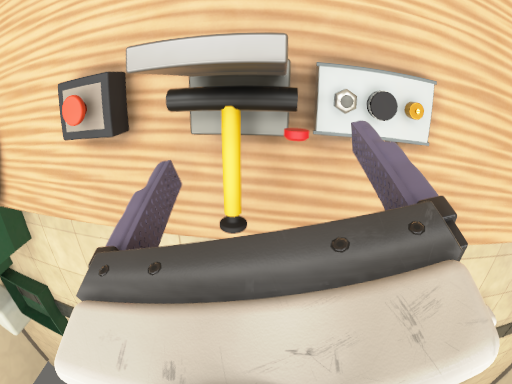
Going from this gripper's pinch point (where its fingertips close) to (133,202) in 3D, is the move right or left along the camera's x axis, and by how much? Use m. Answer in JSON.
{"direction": "left", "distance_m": 0.066}

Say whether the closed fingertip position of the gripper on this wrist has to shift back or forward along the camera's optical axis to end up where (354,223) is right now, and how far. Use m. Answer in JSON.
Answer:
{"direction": "back", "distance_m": 0.088}

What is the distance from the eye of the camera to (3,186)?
1.725ft

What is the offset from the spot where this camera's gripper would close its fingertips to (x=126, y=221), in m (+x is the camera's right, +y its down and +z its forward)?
(-0.064, 0.037, -0.041)

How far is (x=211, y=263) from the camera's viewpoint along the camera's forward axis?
0.064 metres

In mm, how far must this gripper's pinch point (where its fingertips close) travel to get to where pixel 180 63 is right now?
85

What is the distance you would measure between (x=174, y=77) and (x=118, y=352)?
1.348 feet

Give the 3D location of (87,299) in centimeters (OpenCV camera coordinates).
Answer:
(-5.2, 3.3, 6.3)

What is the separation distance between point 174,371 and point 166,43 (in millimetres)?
183

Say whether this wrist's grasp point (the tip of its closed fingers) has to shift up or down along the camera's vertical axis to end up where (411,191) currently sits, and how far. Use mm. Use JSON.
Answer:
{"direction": "down", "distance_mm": 23}

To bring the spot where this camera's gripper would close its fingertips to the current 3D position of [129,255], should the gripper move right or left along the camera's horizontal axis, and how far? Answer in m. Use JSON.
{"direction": "left", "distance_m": 0.043}

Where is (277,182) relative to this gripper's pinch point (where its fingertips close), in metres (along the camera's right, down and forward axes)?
(0.033, 0.007, 0.277)

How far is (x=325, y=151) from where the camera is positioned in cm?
39.8

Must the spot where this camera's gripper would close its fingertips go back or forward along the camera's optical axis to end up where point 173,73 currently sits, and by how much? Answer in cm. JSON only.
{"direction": "forward", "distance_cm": 6.2}

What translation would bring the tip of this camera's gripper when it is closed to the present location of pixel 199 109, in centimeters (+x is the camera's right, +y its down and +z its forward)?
(-6.5, -6.8, 11.6)

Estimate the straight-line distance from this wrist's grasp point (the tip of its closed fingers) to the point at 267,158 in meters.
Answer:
0.265

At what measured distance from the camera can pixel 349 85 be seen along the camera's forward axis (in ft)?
1.068

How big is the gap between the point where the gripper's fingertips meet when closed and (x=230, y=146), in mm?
134

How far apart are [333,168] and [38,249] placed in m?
2.601

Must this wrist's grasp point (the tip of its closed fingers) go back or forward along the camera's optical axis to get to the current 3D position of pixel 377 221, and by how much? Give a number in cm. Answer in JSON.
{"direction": "back", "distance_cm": 9.0}
